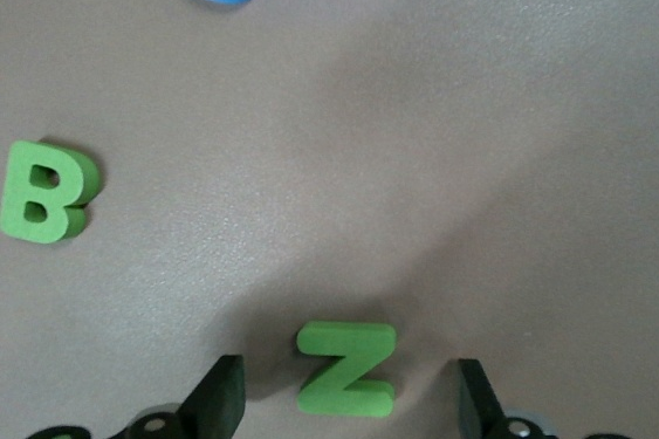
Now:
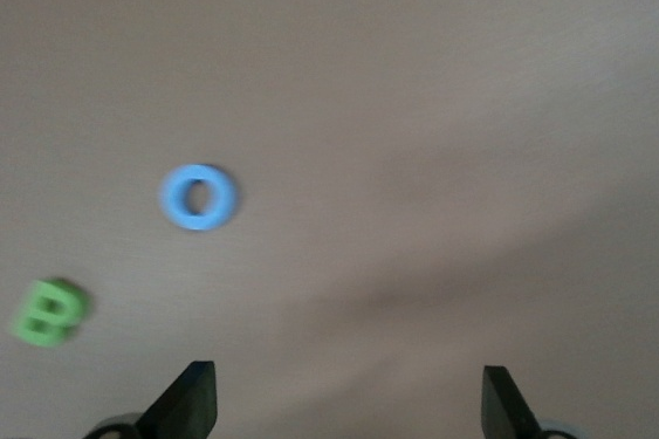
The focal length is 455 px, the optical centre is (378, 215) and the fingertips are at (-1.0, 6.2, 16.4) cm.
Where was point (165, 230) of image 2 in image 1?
[175, 0]
